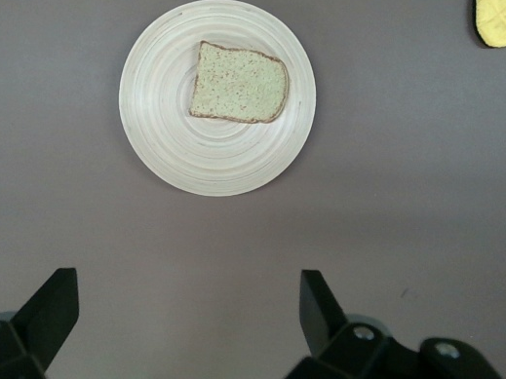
**Hey, how wide's the toast (centimetres)? No need to be exact. Write numbers in words.**
Fourteen centimetres.

**Could you estimate how far the plate is from the camera (centimetres)? No need to be exact. Write numbers in words.**
Sixty-one centimetres.

**how far between the toast seen at [239, 85] and the plate seen at [160, 116]
(Unit: centimetres) No need to be exact. Write numbers in words.**
Fourteen centimetres.

**I want to know how far the toast is from the camera. (Unit: centimetres) No need to be exact. Write numbers in words.**
Fifty-eight centimetres.

